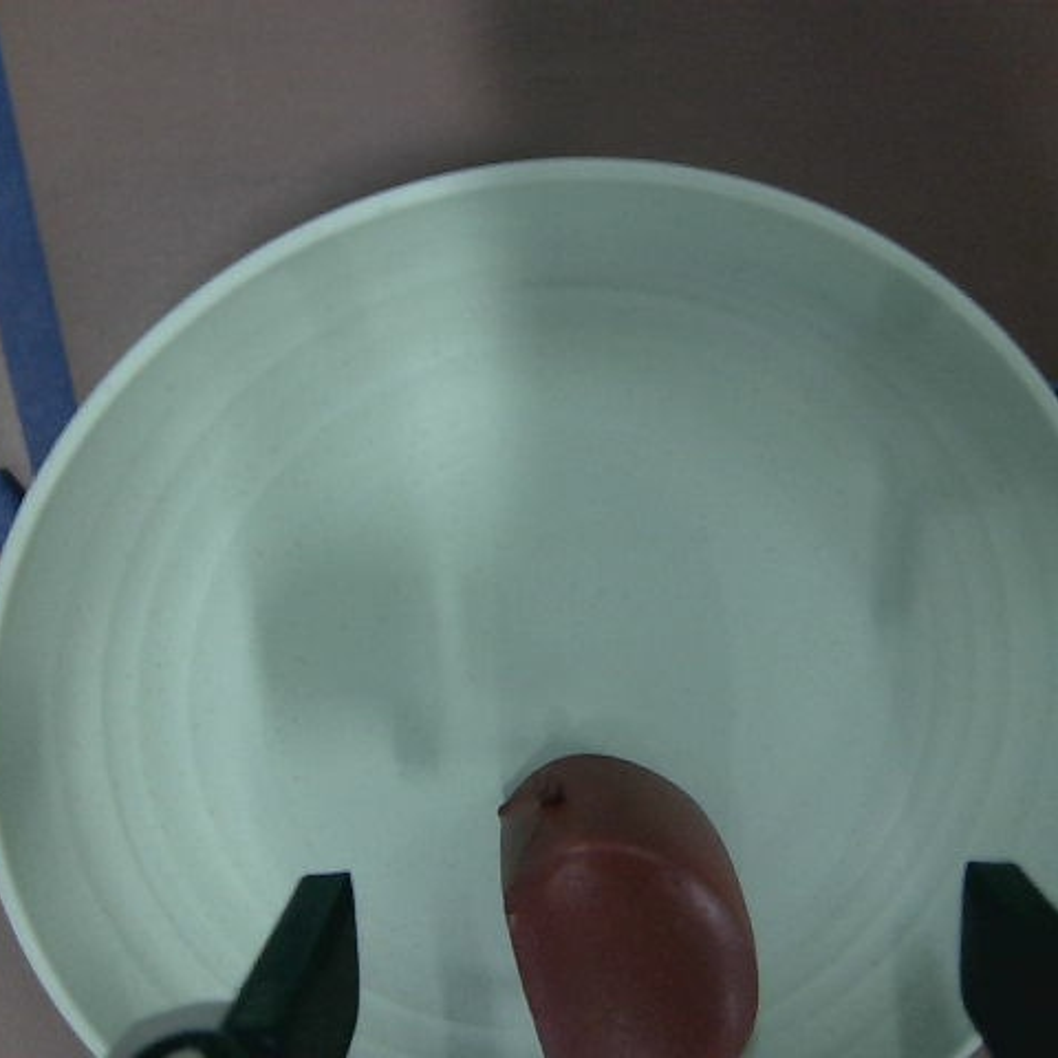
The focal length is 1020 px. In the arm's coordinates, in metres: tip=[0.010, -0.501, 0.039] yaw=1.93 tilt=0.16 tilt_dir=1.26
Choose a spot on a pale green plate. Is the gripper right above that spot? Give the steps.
Pale green plate: pixel (538, 461)
Where the gripper would land: (646, 884)
Error right in the image ≈ -0.013 m
Error up in the image ≈ 0.064 m
Image right, in the arm's axes = (cos(yaw), sin(yaw)) = (cos(1.93), sin(1.93)) = (-0.352, 0.936)
Image up, in the arm's axes = (-sin(yaw), cos(yaw)) = (-0.936, -0.352)
Move = error right × image right + error up × image up = -0.013 × (-0.352, 0.936) + 0.064 × (-0.936, -0.352) = (-0.055, -0.035) m
Target = tip + move = (0.010, -0.501) + (-0.055, -0.035) = (-0.045, -0.536) m
Distance to move = √((-0.055)² + (-0.035)²) = 0.065 m
Lined up (within 0.02 m)? 0.065 ≥ 0.02, so no
